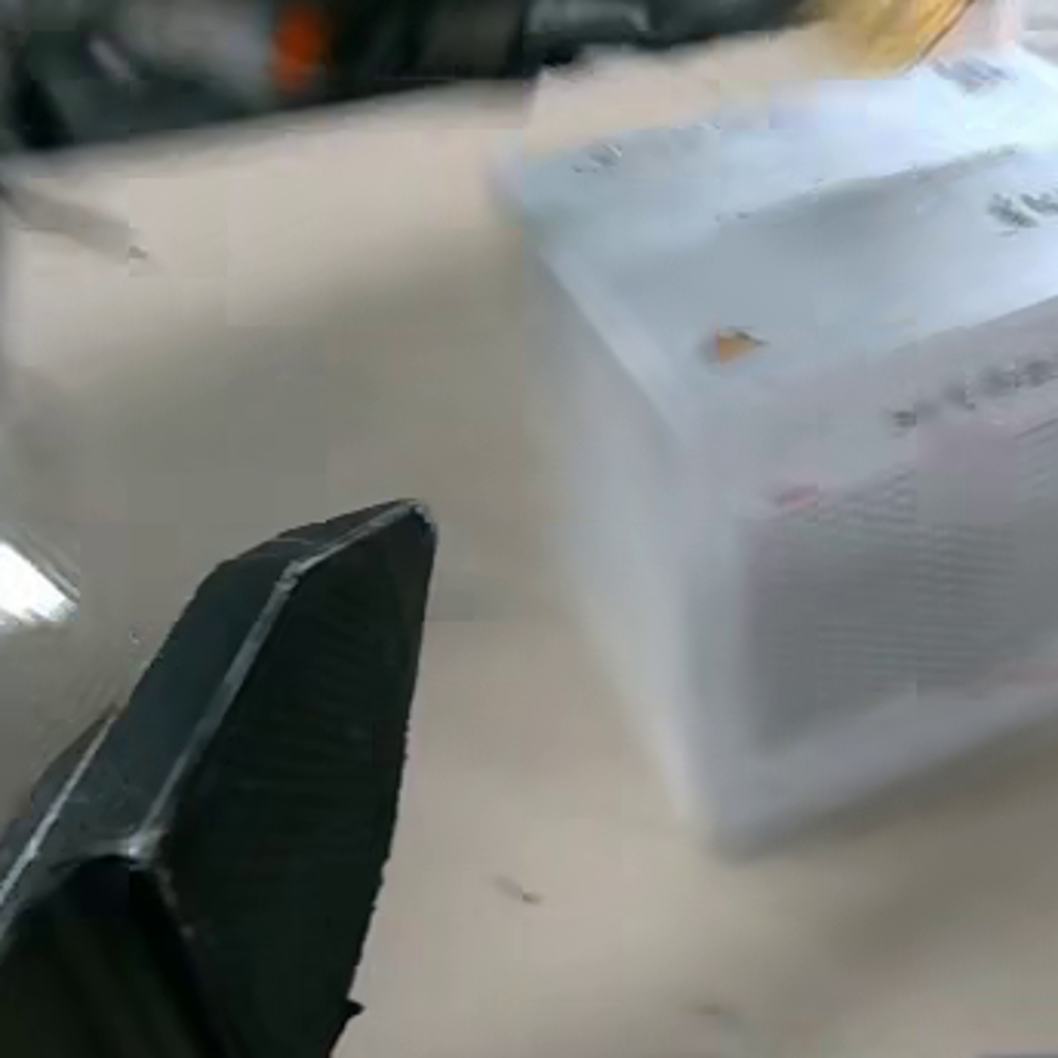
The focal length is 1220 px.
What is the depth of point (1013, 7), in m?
0.61
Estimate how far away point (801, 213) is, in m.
0.28
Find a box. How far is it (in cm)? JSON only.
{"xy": [908, 352], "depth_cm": 24.0}
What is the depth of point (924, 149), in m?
0.31
